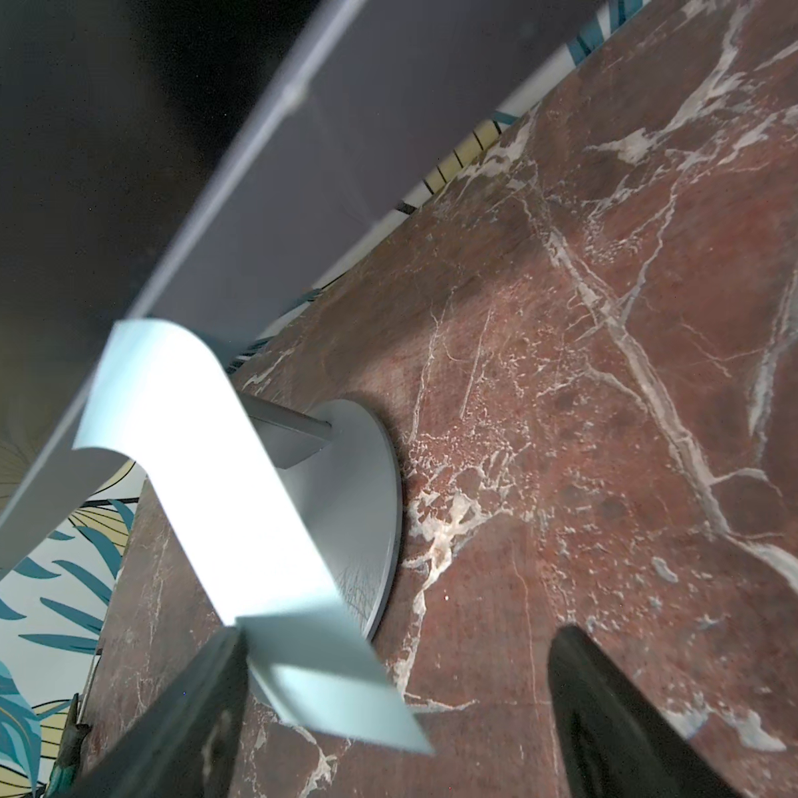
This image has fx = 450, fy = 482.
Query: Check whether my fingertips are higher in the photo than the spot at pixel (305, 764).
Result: yes
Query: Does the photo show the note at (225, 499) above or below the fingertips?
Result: above
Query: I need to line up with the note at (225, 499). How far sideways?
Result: left: 31 mm
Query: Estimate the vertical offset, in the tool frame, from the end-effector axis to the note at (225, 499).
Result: up: 37 mm
